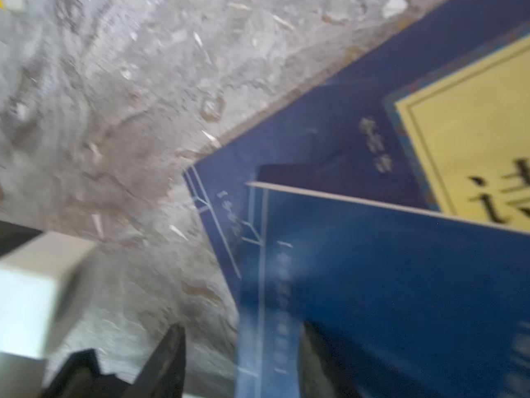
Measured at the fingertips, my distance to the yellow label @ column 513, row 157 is 9.2 centimeters.
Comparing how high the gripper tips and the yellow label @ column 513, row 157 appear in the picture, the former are lower.
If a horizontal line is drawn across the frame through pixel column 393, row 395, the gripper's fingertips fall above it.
